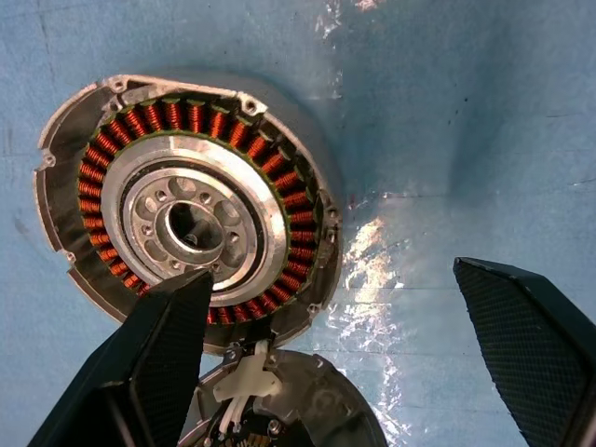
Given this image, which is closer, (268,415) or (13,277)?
(268,415)

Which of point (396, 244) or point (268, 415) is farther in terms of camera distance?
point (396, 244)

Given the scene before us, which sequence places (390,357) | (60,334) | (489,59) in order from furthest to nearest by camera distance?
(60,334) > (390,357) > (489,59)

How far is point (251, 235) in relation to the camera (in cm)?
11.3

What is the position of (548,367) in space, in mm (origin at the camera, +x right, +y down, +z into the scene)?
(46, 25, 66)

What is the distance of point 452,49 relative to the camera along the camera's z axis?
97 mm

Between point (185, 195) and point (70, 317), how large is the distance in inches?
5.30

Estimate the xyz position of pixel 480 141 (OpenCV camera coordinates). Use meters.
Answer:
(0.053, -0.026, 0.107)

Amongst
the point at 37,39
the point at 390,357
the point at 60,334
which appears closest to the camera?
the point at 37,39

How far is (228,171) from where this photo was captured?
102mm

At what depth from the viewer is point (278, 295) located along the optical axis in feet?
0.420

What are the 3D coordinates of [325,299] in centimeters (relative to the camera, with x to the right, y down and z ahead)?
(0.9, 2.4, 12.4)

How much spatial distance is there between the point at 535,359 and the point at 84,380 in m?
0.082

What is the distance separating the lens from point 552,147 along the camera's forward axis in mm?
104

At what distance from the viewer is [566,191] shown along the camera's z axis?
0.109m

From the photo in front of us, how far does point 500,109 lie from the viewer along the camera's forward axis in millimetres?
102

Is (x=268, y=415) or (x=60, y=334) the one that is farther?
(x=60, y=334)

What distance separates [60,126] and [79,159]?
0.45 inches

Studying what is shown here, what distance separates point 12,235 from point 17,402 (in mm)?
155

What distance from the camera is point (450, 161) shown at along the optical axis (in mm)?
112

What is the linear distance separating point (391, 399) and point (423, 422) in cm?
2.0

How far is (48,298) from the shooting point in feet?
0.621

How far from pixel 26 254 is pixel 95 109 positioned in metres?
0.110
